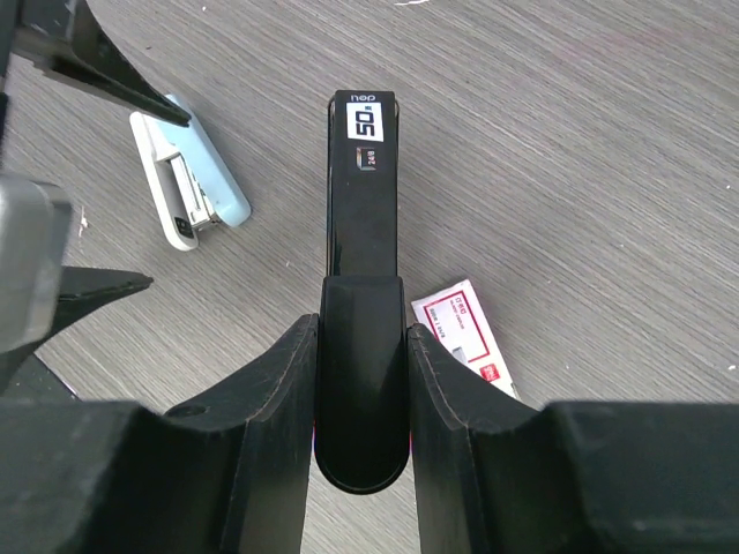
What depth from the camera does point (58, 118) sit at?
1.157 feet

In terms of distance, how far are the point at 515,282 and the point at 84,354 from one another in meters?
0.310

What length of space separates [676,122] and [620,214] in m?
0.067

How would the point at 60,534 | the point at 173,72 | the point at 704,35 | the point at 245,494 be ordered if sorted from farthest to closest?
the point at 173,72 > the point at 704,35 > the point at 245,494 > the point at 60,534

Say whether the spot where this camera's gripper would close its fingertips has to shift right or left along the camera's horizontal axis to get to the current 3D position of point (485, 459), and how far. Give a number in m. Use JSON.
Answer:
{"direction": "right", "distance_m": 0.016}

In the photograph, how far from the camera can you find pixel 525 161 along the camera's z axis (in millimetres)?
290

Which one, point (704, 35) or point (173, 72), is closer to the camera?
point (704, 35)

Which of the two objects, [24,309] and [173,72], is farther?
[173,72]

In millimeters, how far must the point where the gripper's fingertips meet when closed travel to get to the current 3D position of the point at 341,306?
13

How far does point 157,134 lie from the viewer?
1.008ft

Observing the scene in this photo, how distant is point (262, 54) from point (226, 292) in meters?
0.175

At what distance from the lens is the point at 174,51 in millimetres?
341

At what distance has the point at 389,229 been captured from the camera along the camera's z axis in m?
0.155

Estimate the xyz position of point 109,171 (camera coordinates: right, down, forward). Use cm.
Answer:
(-19.9, -8.0, 34.1)

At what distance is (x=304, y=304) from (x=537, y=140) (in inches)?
7.35

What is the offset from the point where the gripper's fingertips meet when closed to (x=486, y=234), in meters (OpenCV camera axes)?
(0.077, -0.045, 0.141)

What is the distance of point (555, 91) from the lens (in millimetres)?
291

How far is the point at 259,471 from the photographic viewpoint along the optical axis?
0.070 m

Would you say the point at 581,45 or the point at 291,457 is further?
the point at 581,45

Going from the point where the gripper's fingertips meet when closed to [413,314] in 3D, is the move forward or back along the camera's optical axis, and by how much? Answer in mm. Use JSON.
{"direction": "forward", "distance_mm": 138}

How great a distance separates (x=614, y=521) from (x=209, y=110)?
0.358 meters

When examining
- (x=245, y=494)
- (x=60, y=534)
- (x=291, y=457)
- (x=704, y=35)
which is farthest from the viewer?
(x=704, y=35)

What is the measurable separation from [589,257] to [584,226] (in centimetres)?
2.0

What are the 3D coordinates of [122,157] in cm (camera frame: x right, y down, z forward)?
(-18.8, -9.0, 34.0)

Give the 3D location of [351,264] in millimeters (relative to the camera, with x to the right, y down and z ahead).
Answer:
(-6, -4, 150)

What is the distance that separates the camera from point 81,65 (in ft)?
0.551

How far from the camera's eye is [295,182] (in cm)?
31.5
